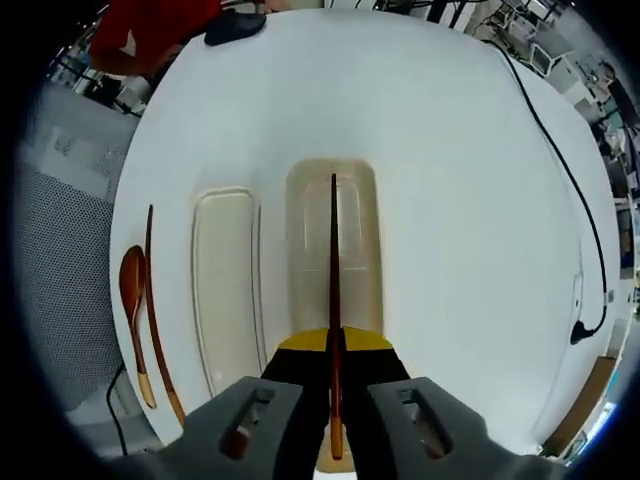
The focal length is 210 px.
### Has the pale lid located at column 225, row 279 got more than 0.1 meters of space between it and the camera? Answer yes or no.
Yes

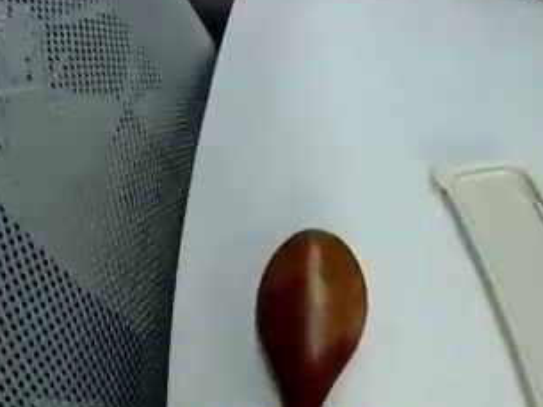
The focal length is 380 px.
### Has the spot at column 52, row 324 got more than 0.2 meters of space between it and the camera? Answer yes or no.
No

